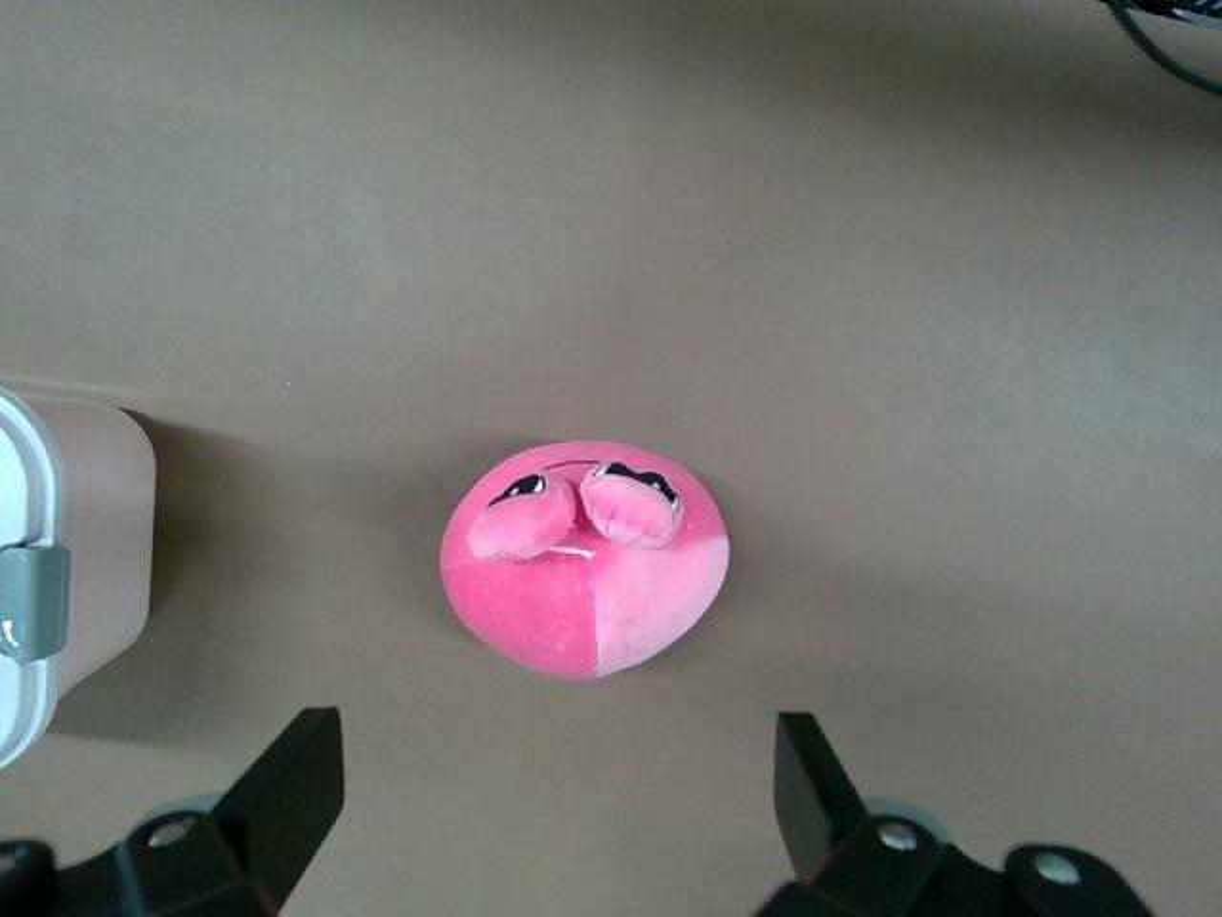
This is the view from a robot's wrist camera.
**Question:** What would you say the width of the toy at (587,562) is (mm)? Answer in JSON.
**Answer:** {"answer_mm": 169}

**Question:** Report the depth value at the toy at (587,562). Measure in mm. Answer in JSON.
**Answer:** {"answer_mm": 415}

